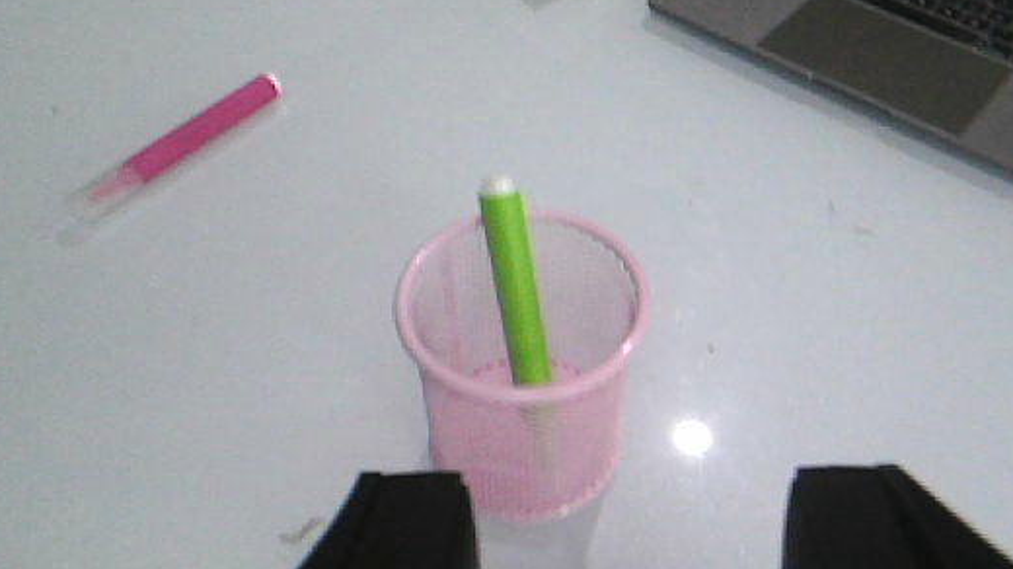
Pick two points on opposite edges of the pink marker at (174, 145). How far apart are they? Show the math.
True size ≈ 12.3 cm
Opposite edges: (76, 213), (274, 78)
Apparent size = √((274 − 76)² + (213 − 78)²) = 240 px
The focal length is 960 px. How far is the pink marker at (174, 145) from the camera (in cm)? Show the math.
Depth = focal length × true size / apparent size = 960 × 12.3 / 240 = 49.2 cm
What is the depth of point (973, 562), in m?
0.092
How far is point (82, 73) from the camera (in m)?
0.552
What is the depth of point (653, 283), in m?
0.474
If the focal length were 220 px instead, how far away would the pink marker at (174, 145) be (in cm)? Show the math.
Depth = focal length × true size / apparent size = 220 × 12.3 / 240 = 11.3 cm
